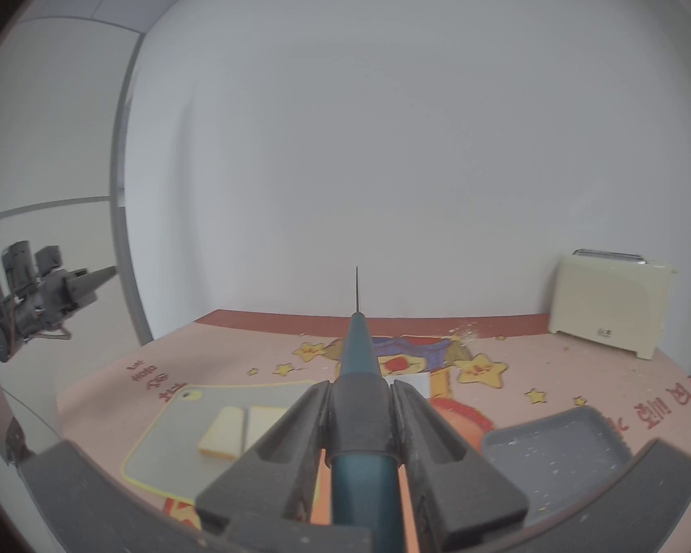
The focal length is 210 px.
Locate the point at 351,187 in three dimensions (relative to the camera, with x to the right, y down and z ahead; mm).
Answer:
(12, -206, 472)

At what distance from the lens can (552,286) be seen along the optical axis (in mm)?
354

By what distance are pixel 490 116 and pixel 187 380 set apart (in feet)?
2.638

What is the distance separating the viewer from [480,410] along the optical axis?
0.202 metres

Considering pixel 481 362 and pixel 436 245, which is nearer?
pixel 481 362

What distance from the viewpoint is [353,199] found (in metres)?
0.477

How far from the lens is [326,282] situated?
552mm

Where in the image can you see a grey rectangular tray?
(557, 456)

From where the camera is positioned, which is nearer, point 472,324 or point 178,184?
point 472,324

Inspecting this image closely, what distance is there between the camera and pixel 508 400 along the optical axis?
0.200 metres

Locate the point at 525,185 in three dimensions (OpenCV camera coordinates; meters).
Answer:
(0.373, -0.194, 0.334)

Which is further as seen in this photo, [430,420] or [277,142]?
[277,142]

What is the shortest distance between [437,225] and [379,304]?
230 millimetres

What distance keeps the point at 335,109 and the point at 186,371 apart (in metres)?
0.667

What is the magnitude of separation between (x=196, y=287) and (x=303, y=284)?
531 mm

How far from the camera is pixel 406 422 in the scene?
6.2 cm

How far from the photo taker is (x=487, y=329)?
375mm

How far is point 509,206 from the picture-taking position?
359mm
